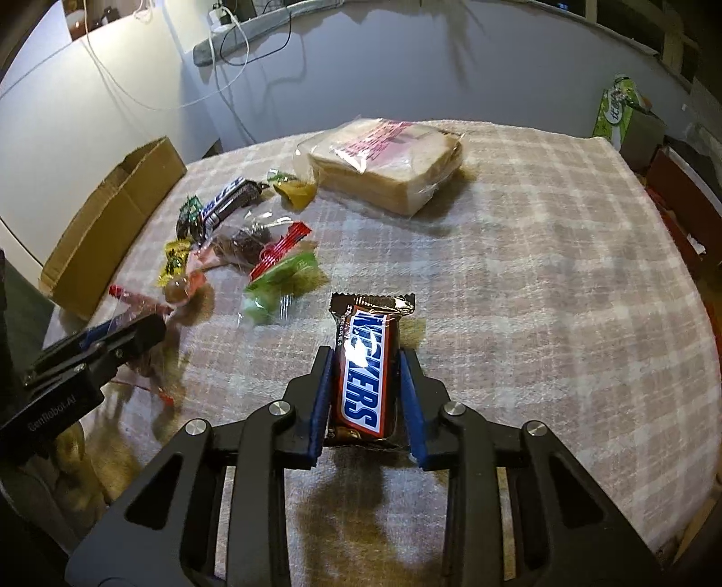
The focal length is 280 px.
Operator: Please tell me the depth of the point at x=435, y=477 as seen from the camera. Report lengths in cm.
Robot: 10.0 centimetres.
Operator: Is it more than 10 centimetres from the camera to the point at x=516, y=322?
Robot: Yep.
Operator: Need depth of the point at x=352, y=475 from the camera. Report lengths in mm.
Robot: 107 millimetres.
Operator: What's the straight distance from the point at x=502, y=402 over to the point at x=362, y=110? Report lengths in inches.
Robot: 28.6 inches.
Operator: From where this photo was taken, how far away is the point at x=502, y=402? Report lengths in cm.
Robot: 11.1 centimetres.
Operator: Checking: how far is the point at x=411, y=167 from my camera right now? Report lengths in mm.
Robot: 169 millimetres.
